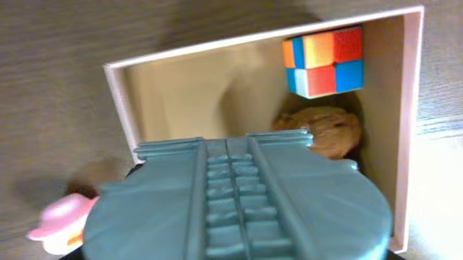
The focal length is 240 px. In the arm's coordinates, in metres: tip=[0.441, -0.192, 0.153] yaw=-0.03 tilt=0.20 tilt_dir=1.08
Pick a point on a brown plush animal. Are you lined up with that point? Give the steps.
Brown plush animal: at (333, 126)
Going straight down, the gripper lands at: (217, 121)
Error right in the picture ≈ 0.097 m
Error up in the picture ≈ 0.009 m, after correcting for the viewing angle (in raw pixels, the point is below the landing spot)
Picture right, in the arm's axes = (cos(yaw), sin(yaw)) = (cos(-0.03), sin(-0.03)) = (1.000, -0.030)
Picture up, in the arm's axes = (-sin(yaw), cos(yaw)) = (0.030, 1.000)
Move = error right × picture right + error up × picture up = 0.097 × (1.000, -0.030) + 0.009 × (0.030, 1.000) = (0.097, 0.006) m
New position = tip + move = (0.441, -0.192) + (0.097, 0.006) = (0.538, -0.186) m
Distance to move = √(0.097² + 0.006²) = 0.097 m
Lined up (within 0.02 m)? 0.097 ≥ 0.02, so no
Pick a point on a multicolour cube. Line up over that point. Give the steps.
Multicolour cube: at (323, 54)
Going straight down, the gripper lands at: (217, 121)
Error right in the picture ≈ 0.085 m
Error up in the picture ≈ 0.067 m
Picture right, in the arm's axes = (cos(yaw), sin(yaw)) = (cos(-0.03), sin(-0.03)) = (1.000, -0.030)
Picture up, in the arm's axes = (-sin(yaw), cos(yaw)) = (0.030, 1.000)
Move = error right × picture right + error up × picture up = 0.085 × (1.000, -0.030) + 0.067 × (0.030, 1.000) = (0.087, 0.064) m
New position = tip + move = (0.441, -0.192) + (0.087, 0.064) = (0.528, -0.128) m
Distance to move = √(0.087² + 0.064²) = 0.108 m
Lined up before moving (within 0.02 m)? 0.108 ≥ 0.02, so no
